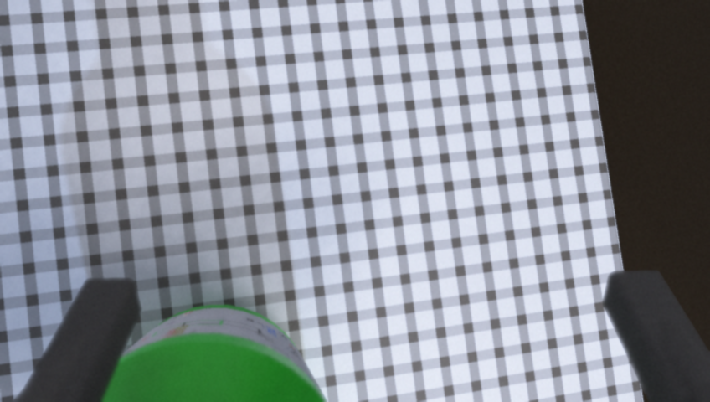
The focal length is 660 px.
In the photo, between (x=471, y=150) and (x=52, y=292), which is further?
(x=471, y=150)

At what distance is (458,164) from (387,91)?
36 millimetres

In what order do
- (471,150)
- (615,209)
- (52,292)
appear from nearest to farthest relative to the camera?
1. (52,292)
2. (471,150)
3. (615,209)

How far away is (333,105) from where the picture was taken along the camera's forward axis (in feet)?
0.749

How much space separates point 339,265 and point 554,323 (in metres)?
0.081

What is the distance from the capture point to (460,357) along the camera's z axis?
0.751 ft

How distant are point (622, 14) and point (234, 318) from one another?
78.4 cm

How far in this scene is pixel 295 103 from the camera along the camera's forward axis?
226 mm

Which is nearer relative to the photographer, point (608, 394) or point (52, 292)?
point (52, 292)

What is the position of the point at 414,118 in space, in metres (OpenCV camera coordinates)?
(0.021, -0.029, 0.233)

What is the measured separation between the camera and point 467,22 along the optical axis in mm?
239

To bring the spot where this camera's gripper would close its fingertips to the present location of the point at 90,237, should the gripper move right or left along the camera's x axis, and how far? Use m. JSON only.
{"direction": "left", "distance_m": 0.088}

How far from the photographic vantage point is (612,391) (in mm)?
237

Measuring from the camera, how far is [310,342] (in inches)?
8.69

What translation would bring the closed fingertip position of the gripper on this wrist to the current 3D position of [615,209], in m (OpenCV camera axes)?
(0.348, -0.004, 0.770)

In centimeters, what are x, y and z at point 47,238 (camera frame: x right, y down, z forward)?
(-9.8, 1.2, 20.9)

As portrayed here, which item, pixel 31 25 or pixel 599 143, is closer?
pixel 31 25

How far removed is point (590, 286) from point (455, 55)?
9.7 cm

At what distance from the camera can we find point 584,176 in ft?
0.794

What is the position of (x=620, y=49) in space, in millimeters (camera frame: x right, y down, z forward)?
(335, -191, 830)

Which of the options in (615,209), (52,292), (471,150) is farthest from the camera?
(615,209)

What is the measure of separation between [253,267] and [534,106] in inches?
4.59

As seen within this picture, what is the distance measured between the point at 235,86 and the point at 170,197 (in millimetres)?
43

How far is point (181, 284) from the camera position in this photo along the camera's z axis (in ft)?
0.706

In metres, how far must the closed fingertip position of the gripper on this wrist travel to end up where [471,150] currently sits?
0.132

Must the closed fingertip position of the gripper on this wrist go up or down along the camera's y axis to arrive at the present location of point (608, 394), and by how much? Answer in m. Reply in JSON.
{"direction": "down", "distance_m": 0.054}

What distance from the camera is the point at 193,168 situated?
0.717 ft
